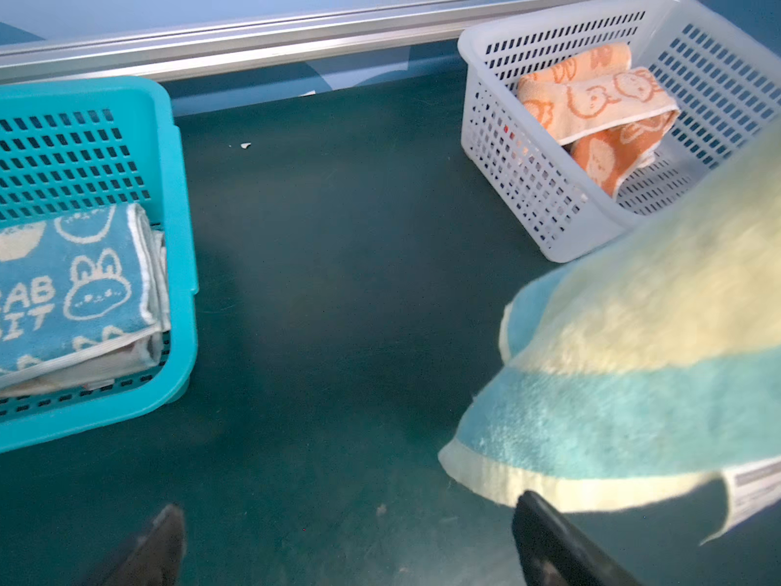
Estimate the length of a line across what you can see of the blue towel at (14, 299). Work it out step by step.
Physical size ≈ 12.2 cm
Opposite edges: (0, 230), (31, 378)
Size in the image = √((31 − 0)² + (378 − 230)²) = 151 px
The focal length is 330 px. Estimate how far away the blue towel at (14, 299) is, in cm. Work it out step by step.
Distance = focal length × physical size / size in the image = 330 × 12.2 / 151 = 26.7 cm
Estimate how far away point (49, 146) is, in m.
0.28
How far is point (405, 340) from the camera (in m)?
0.30
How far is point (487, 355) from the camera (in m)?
0.30
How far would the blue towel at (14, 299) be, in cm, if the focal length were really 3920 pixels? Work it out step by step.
Distance = focal length × physical size / size in the image = 3920 × 12.2 / 151 = 316.7 cm
